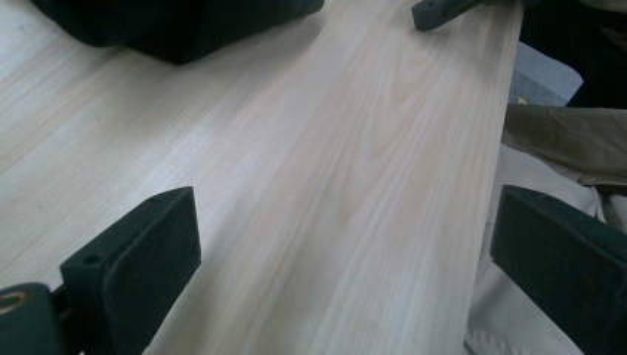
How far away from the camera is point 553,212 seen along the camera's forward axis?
0.248 feet

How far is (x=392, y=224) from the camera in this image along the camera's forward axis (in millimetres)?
155

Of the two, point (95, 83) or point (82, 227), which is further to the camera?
point (95, 83)

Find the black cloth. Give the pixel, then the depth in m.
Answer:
(170, 22), 0.135 m

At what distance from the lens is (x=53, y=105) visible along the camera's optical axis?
0.128 meters

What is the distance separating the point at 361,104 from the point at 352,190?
0.176 feet

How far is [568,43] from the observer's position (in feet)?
1.069

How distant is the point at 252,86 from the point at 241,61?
1.6cm

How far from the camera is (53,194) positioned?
116 mm

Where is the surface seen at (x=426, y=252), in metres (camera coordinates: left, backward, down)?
(-0.054, -0.154, 0.036)

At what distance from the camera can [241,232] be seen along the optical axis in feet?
0.431

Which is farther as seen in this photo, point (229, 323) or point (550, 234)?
point (229, 323)

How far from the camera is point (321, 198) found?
14.9 cm

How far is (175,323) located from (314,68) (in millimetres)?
140

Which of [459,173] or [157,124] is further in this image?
[459,173]

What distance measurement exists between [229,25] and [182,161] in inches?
2.52

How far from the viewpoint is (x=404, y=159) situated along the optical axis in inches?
6.83

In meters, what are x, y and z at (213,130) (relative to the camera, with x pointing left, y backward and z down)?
(0.045, -0.146, -0.021)
